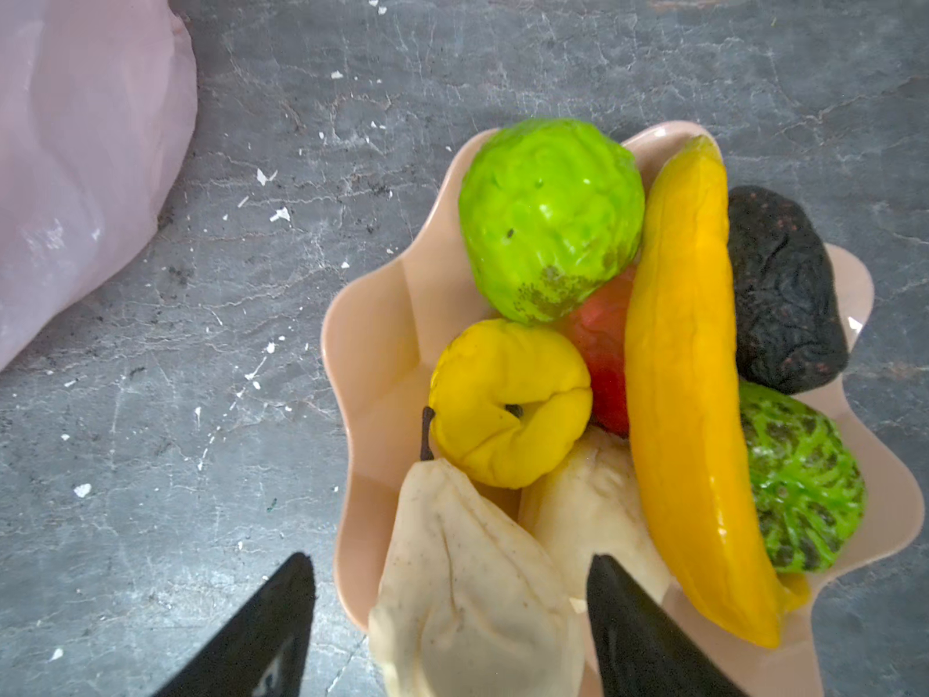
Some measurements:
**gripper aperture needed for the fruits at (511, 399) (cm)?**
6.3 cm

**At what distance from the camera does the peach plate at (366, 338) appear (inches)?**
6.4 in

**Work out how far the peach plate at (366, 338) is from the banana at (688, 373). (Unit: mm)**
119 mm

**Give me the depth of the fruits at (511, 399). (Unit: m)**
0.146 m

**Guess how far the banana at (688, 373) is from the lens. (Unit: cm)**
12.6 cm

